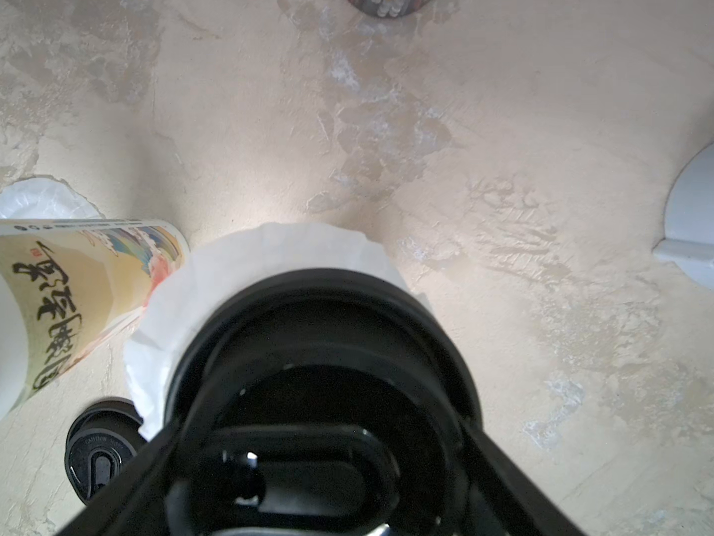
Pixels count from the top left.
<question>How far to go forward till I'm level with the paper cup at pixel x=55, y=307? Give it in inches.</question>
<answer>Still 2.0 inches.</answer>
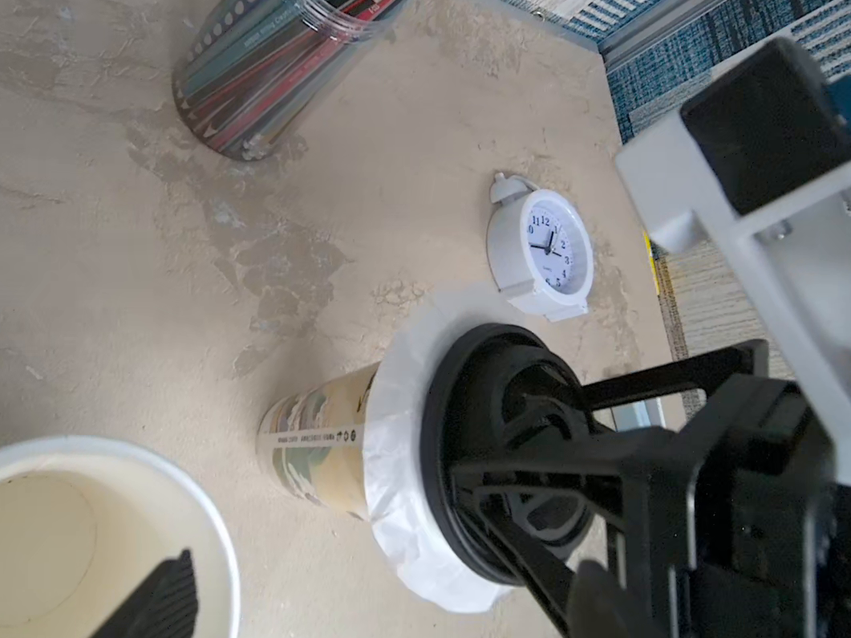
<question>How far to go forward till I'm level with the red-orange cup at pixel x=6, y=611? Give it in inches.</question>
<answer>Still 3.7 inches.</answer>
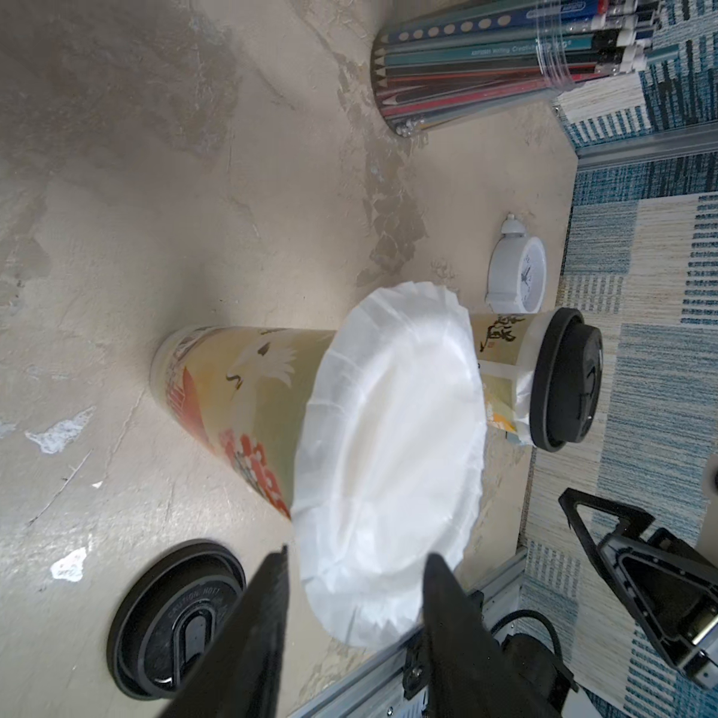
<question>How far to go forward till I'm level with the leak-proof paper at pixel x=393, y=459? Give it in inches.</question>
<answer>Still 1.6 inches.</answer>
